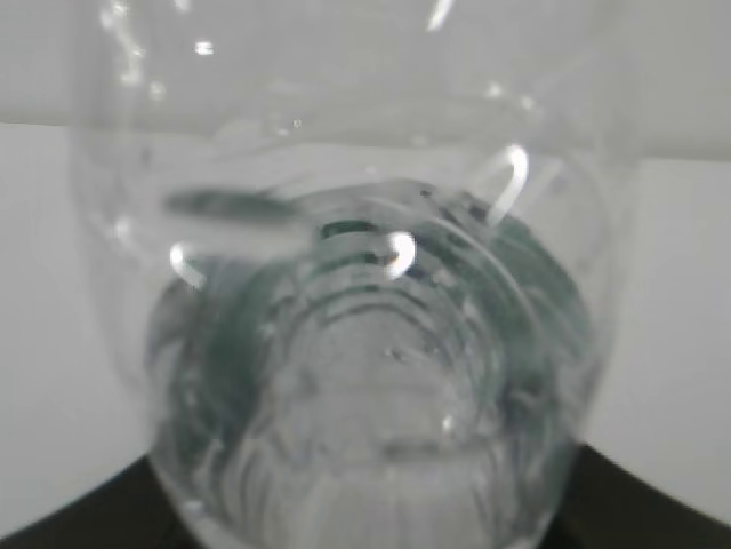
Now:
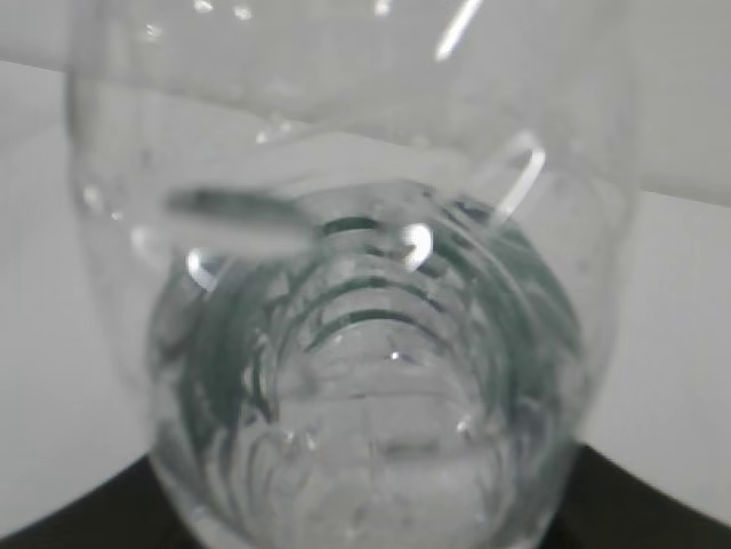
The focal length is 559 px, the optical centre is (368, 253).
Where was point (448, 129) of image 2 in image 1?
[413, 122]
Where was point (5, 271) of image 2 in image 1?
out of view
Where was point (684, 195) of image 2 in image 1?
[696, 157]
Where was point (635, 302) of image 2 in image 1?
[667, 299]
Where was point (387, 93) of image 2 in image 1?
[337, 90]
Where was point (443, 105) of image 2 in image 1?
[403, 95]
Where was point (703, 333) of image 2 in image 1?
out of view
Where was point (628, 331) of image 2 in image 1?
[666, 339]
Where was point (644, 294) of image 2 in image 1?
[676, 287]
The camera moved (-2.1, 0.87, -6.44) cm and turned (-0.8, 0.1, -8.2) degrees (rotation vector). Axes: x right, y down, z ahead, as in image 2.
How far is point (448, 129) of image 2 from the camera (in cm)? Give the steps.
Same point in image 1: (413, 122)
Lens distortion: small
Corrected for the turn = (413, 122) rotated by (0.8, -0.1, 8.2) degrees = (431, 122)
Disparity in x = 431 - 448 = -17 px
Pixels from centre = 431 - 368 = 63 px
Depth = (focal length · move right - pixels from centre · move ahead) / disparity = (559 · (-2.1) - 63 · (-6.44)) / (-17) = (-1173.9 - (-405.72)) / (-17) = -768.18 / (-17) = 45.2 cm
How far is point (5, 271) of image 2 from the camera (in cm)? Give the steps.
Same point in image 1: out of view, so can't triangulate
Estimated depth ≈ 29.3 cm
